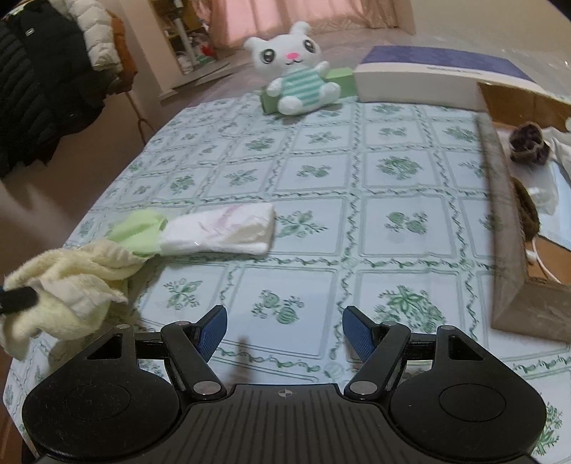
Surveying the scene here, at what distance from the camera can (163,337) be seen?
8.4 centimetres

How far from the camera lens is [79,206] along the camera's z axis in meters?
1.077

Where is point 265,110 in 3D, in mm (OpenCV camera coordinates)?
(-35, -263, 467)

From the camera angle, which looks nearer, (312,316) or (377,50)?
(312,316)

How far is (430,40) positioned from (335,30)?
1015 mm

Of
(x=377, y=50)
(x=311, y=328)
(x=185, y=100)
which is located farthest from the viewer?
(x=185, y=100)

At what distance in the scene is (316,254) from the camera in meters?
0.227

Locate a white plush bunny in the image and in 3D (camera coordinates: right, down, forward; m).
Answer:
(293, 79), at (0.015, -0.278, 0.382)

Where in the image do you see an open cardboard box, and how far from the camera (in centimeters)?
(507, 228), 14.4 centimeters

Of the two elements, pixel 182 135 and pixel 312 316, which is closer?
pixel 312 316

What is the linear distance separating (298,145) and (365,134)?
0.095m

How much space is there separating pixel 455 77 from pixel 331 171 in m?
0.278

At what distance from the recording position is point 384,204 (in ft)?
0.792

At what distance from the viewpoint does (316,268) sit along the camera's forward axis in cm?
21.7

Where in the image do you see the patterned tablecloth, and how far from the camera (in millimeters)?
(357, 171), 284 millimeters

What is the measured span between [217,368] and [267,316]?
5.6 cm

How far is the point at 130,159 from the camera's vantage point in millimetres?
1321

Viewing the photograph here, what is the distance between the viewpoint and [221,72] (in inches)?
47.00

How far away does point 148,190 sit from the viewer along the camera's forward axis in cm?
39.8

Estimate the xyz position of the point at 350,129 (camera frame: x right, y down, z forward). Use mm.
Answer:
(97, -170, 352)
